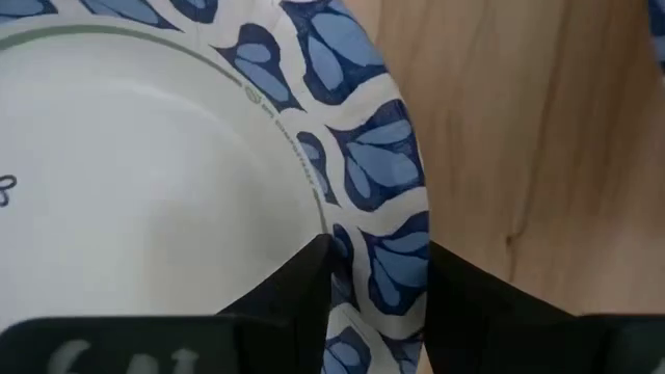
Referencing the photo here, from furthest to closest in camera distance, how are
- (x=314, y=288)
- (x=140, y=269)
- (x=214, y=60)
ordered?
(x=140, y=269)
(x=214, y=60)
(x=314, y=288)

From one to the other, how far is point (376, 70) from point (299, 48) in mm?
20

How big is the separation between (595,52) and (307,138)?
0.286ft

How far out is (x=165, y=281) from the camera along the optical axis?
0.381ft

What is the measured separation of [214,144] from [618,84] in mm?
122

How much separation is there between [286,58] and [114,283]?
3.84 inches

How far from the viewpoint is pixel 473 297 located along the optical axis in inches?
2.52

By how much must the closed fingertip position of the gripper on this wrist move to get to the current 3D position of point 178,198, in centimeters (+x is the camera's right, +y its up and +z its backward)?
(-6.2, 1.6, -0.1)

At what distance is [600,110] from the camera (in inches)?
3.89

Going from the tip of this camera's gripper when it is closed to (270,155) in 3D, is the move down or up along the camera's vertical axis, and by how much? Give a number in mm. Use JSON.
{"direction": "up", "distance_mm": 30}

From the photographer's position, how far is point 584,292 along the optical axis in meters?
0.11

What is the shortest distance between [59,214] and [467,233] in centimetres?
13.5

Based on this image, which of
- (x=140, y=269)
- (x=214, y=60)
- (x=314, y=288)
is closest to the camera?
(x=314, y=288)

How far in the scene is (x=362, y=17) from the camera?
3.92 inches

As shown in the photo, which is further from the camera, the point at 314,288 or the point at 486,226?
the point at 486,226

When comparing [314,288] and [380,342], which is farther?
[380,342]

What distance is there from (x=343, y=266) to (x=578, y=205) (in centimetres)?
7.5

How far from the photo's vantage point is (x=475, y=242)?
10.8 centimetres

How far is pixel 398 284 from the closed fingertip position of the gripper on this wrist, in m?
0.02

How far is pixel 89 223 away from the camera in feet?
0.37

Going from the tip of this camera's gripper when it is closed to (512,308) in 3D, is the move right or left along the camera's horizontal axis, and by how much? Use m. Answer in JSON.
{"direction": "right", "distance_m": 0.021}

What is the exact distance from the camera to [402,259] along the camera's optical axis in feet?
0.28

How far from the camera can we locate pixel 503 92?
100 millimetres

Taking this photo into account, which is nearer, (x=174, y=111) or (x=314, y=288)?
(x=314, y=288)

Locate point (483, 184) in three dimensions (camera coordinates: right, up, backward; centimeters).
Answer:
(4.6, 0.2, -10.5)

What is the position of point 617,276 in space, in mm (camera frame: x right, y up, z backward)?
(90, -28, -106)

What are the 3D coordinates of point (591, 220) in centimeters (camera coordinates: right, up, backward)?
(8.0, -0.9, -10.4)
